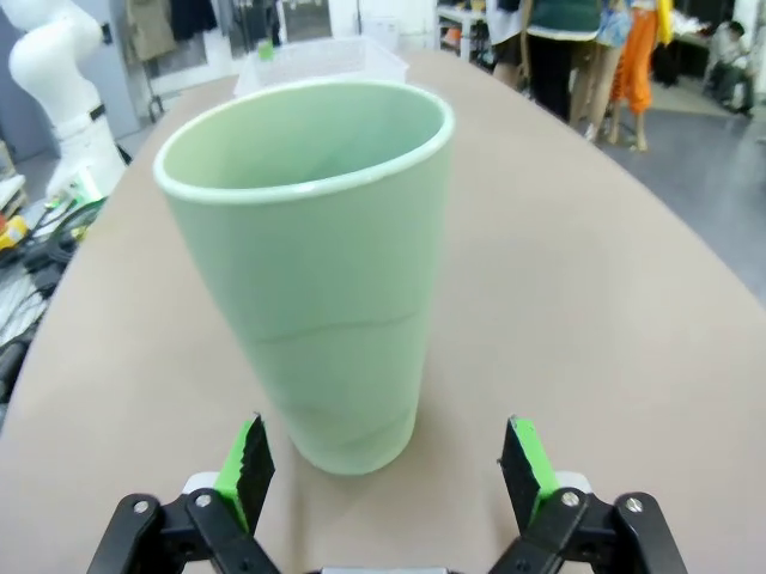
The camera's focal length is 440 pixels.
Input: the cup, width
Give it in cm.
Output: 7.0cm
